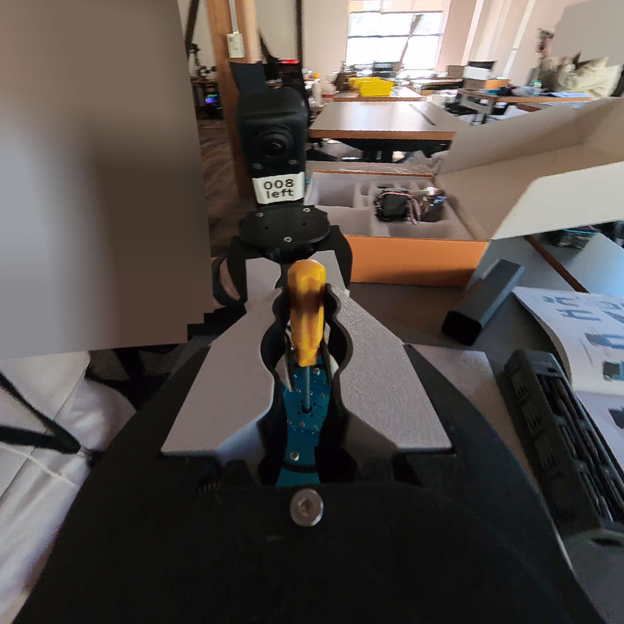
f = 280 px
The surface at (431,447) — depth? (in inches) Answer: 2.5
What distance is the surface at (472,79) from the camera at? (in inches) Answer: 113.7
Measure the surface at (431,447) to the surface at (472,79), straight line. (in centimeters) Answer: 405.8
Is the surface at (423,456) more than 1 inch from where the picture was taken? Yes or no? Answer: yes
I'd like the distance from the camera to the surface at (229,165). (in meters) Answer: 3.679
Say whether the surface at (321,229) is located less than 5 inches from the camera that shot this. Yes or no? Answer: no
